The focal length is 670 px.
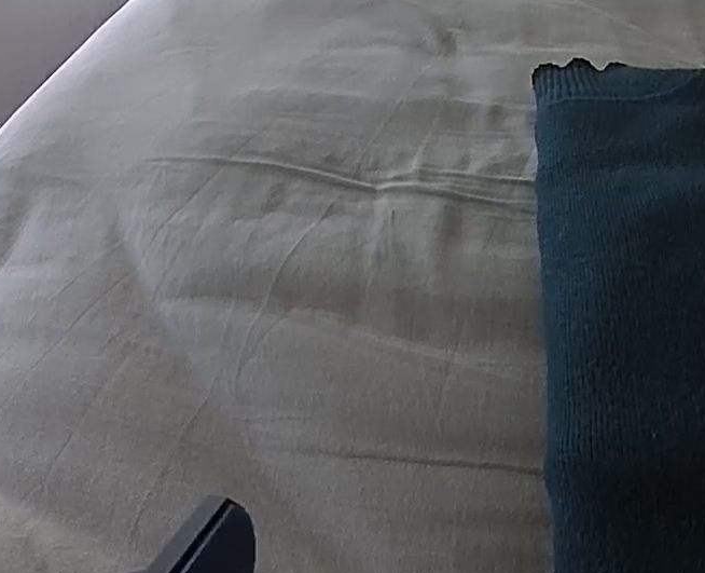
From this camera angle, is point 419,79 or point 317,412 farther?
point 419,79

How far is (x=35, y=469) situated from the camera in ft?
0.74

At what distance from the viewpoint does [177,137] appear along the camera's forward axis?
361 millimetres

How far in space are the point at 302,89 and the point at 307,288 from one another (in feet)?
0.54

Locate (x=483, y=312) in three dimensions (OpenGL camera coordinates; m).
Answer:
(0.049, -0.010, -0.243)

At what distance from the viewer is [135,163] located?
1.150ft

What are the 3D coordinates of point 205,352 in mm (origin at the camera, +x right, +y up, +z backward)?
(-58, -25, -252)

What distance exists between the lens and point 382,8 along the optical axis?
1.523 feet

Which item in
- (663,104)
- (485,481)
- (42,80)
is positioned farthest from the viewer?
(42,80)

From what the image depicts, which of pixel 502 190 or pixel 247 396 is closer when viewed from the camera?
pixel 247 396

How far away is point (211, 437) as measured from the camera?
225 mm

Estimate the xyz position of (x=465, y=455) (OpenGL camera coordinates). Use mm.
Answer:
(35, -54, -204)

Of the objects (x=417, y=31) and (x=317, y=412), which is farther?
(x=417, y=31)

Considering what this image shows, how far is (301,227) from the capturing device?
0.951ft

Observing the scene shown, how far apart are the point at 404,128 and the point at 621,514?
0.23 m

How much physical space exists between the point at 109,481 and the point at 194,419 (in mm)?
40

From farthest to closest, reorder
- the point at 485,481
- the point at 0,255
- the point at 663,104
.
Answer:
the point at 0,255
the point at 663,104
the point at 485,481

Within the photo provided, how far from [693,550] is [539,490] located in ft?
0.19

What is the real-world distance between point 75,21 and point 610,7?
4.449ft

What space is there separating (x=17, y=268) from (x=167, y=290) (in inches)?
3.93

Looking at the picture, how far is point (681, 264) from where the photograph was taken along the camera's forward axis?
19.0 centimetres

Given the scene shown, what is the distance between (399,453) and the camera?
209 millimetres

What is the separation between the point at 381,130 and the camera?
0.34 meters
